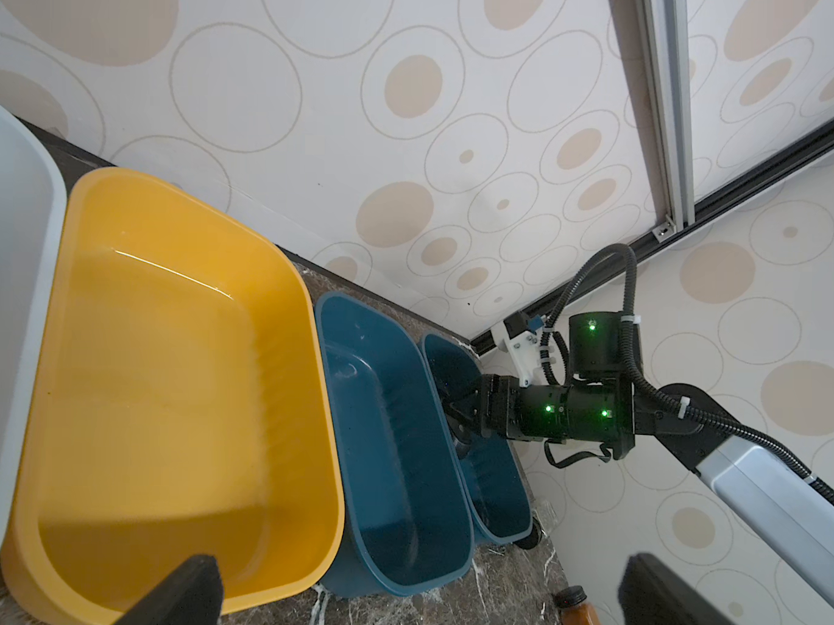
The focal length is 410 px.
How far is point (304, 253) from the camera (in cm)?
52.5
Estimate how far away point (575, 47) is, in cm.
40.8
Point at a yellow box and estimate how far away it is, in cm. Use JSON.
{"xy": [180, 457], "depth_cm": 26.0}
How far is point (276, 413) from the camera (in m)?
0.313
